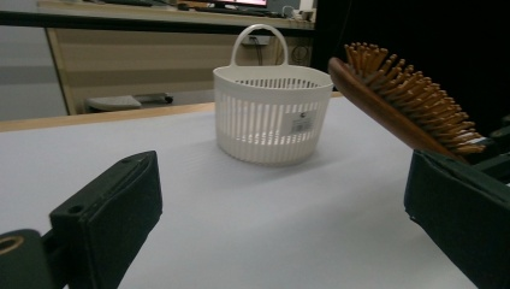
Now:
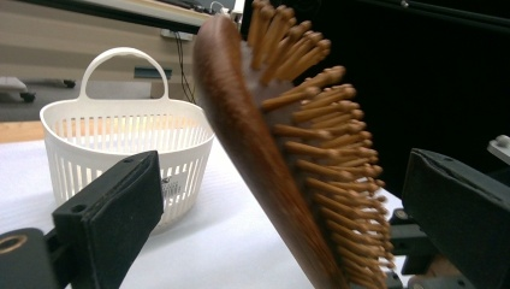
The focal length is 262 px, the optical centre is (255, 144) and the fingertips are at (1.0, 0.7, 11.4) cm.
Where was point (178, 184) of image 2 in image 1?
[310, 121]
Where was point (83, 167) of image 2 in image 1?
[242, 101]
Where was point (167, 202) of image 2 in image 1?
[301, 137]
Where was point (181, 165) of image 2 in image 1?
[313, 103]
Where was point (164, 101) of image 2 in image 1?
[284, 67]
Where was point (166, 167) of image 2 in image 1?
[304, 102]
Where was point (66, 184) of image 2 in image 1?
[231, 120]
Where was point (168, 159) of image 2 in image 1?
[306, 95]
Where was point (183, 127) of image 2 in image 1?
[300, 85]
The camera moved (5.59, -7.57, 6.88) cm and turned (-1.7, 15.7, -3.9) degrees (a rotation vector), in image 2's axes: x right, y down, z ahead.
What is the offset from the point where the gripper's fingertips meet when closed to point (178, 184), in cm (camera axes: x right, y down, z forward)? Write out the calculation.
Match in image 1: (310, 121)
Lens distortion: small
Corrected for the turn = (310, 121) rotated by (1.7, -15.7, 3.9) degrees = (239, 115)
Parallax in y = 115 − 184 = -69 px
Pixels from centre = 115 − 144 = -29 px
Depth = (focal length × move down − pixels from centre × move ahead) ÷ parallax = (262 × (-7.57) − (-29) × 6.88) ÷ (-69) = (-1983.34 − (-199.52)) ÷ (-69) = -1783.82 ÷ (-69) = 25.9 cm
Right of the camera = (x − centre x) × depth ÷ focal length = (178 − 255) × 25.9 ÷ 262 = -7.6 cm
Down from the camera = (y − centre y) × depth ÷ focal length = (184 − 144) × 25.9 ÷ 262 = 4.0 cm
Offset = (right, down, depth) − fingertips = (-7.6, 4.0, 25.9) − (1.0, 0.7, 11.4) = (-8.6, 3.3, 14.5) cm
Between the fingers? no
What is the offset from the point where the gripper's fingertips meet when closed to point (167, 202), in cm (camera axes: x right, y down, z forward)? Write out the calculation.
Match in image 1: (301, 137)
Lens distortion: small
Corrected for the turn = (301, 137) rotated by (1.7, -15.7, 3.9) degrees = (229, 130)
Parallax in y = 130 − 202 = -72 px
Pixels from centre = 130 − 144 = -14 px
Depth = (focal length × move down − pixels from centre × move ahead) ÷ parallax = (262 × (-7.57) − (-14) × 6.88) ÷ (-72) = (-1983.34 − (-96.32)) ÷ (-72) = -1887.02 ÷ (-72) = 26.2 cm
Right of the camera = (x − centre x) × depth ÷ focal length = (167 − 255) × 26.2 ÷ 262 = -8.8 cm
Down from the camera = (y − centre y) × depth ÷ focal length = (202 − 144) × 26.2 ÷ 262 = 5.8 cm
Offset = (right, down, depth) − fingertips = (-8.8, 5.8, 26.2) − (1.0, 0.7, 11.4) = (-9.8, 5.1, 14.8) cm
Between the fingers? no
